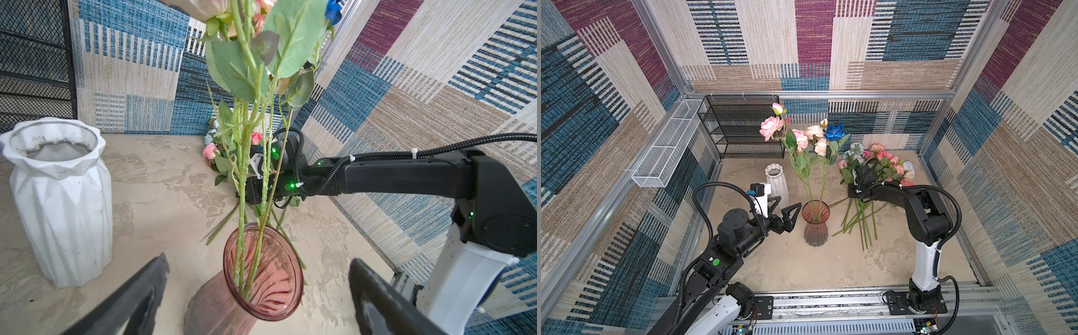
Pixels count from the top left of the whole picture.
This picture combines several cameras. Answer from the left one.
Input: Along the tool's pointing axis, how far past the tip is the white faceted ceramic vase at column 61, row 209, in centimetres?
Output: 9.2 centimetres
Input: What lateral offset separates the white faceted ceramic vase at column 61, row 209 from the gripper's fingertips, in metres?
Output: Left by 0.199 metres
